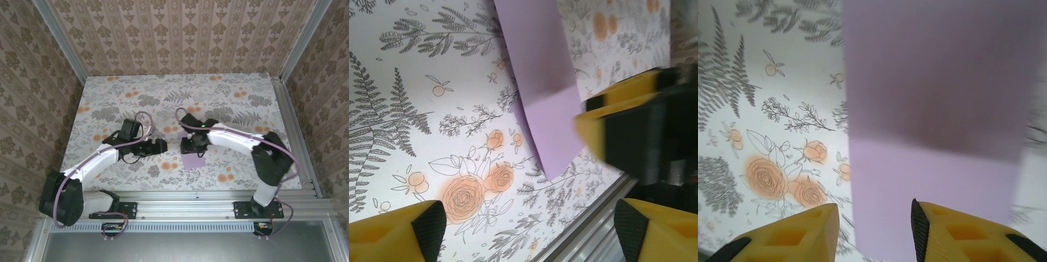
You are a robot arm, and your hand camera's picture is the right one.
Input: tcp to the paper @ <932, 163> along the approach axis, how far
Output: 46 millimeters.
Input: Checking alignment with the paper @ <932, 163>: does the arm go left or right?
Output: Right.
